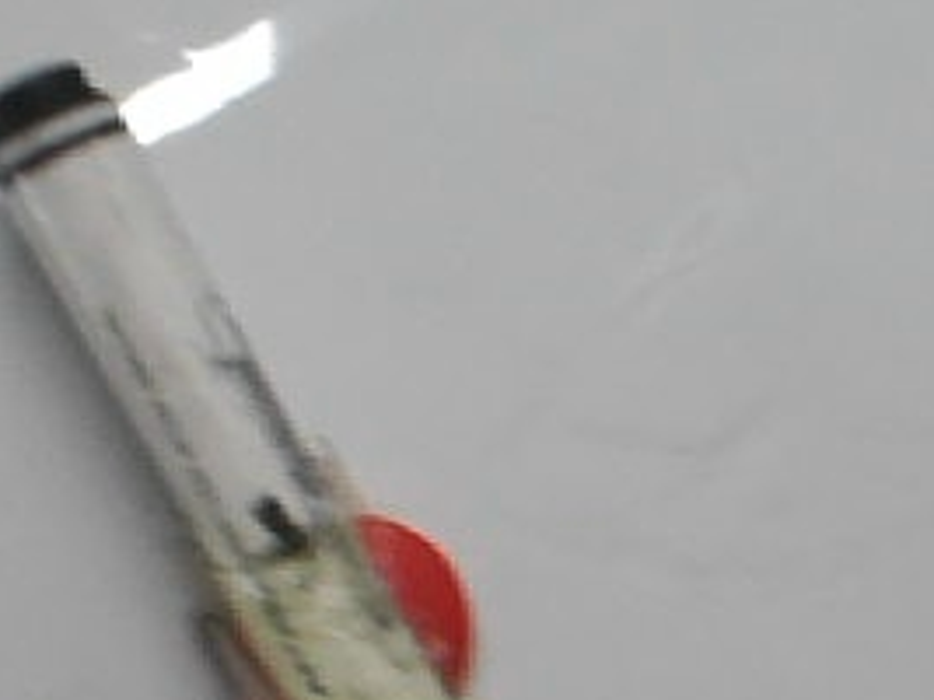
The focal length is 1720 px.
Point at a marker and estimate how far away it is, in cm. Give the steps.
Location: (313, 638)
Edges: (237, 679), (387, 577)
Apparent size = sqrt((387 - 237)^2 + (679 - 577)^2) = 181 px
Real size: about 2.1 cm
Depth = focal length * real size / apparent size = 1720 * 2.1 / 181 = 20.0 cm
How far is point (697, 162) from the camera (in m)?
0.23
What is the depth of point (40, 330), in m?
0.19
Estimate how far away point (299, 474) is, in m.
0.19
